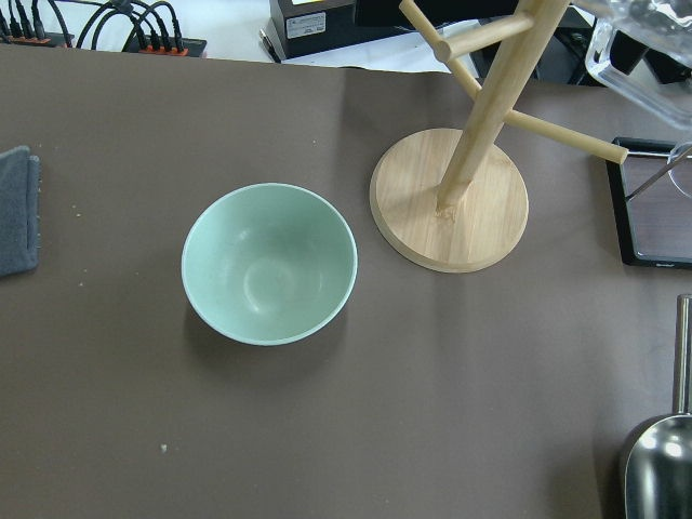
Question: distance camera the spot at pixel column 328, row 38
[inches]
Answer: 25.7

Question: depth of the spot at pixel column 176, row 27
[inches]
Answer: 23.7

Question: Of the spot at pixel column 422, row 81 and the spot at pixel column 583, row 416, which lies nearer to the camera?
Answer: spot at pixel column 583, row 416

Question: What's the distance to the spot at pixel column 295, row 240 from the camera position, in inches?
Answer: 16.9

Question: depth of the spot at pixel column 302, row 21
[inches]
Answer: 24.2

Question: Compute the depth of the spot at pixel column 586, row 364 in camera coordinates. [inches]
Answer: 16.7

